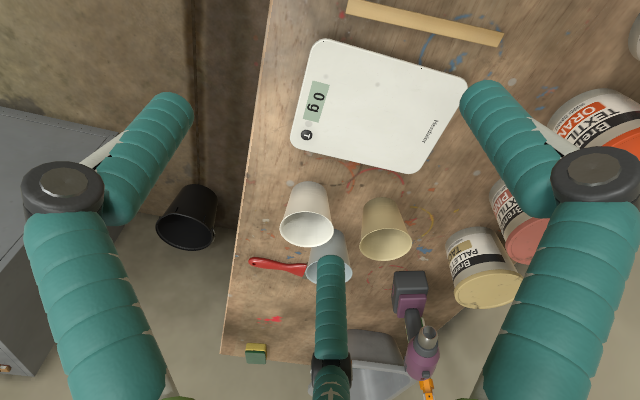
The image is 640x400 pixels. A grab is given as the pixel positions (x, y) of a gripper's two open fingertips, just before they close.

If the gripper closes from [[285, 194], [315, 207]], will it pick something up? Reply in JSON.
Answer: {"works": false, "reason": "slips"}

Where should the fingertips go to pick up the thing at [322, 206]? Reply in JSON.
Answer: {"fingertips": [[280, 206], [333, 201]]}

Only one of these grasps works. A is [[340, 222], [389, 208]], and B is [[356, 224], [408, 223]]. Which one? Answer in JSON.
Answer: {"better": "B", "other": "slips"}

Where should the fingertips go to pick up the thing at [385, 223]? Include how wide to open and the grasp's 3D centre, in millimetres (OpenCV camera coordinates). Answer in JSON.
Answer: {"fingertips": [[356, 221], [408, 216]], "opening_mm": 89, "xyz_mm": [107, 32, 572]}

